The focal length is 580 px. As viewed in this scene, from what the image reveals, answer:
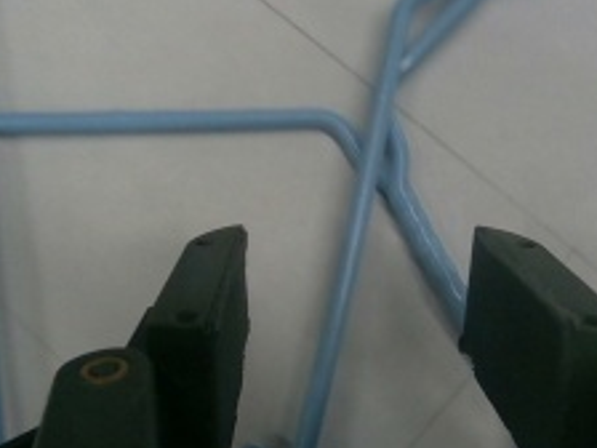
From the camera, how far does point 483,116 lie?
0.133 metres

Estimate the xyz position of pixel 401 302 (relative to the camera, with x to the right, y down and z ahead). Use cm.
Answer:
(2.3, 1.7, 12.7)

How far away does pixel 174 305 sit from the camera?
0.074m

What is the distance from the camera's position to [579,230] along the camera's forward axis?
12.8 cm

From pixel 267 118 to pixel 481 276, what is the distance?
0.208 ft

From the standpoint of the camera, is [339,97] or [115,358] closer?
[115,358]

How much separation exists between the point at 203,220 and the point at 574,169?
85 mm

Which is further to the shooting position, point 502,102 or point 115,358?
point 502,102

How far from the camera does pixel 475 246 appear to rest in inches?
3.69

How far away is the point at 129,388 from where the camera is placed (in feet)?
0.210

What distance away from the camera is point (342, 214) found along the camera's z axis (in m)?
0.131

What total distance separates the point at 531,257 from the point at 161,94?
90 millimetres

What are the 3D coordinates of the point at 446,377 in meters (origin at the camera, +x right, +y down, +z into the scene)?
(0.032, 0.033, 0.124)

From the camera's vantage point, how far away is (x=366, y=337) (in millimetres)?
126

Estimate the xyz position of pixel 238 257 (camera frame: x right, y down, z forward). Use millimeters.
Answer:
(-10, 5, 93)

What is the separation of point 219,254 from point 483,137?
74 mm

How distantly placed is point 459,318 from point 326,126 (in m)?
0.052

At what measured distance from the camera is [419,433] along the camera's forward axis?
0.123 meters

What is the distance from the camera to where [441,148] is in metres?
0.132

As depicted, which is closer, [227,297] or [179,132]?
[227,297]
